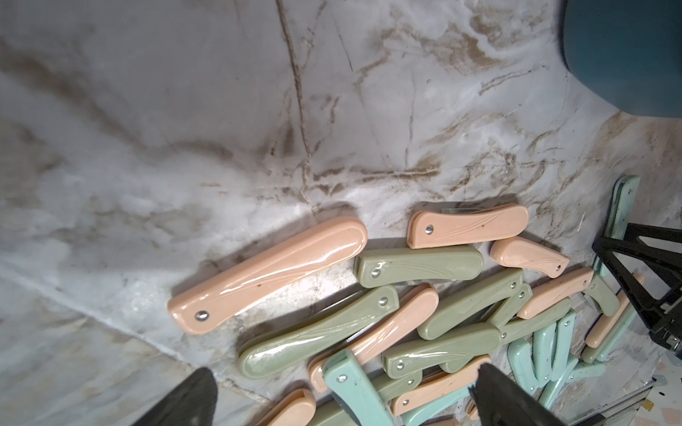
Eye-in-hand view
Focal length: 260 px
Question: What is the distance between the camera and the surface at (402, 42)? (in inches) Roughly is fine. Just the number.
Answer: 5

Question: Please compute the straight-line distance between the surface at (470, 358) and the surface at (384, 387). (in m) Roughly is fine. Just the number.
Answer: 0.08

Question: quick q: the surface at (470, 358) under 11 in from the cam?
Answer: Yes

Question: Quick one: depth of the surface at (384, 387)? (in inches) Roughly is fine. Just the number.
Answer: 7

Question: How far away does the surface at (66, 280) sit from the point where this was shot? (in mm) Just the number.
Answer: 106

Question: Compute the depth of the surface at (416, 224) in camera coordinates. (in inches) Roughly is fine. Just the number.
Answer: 6

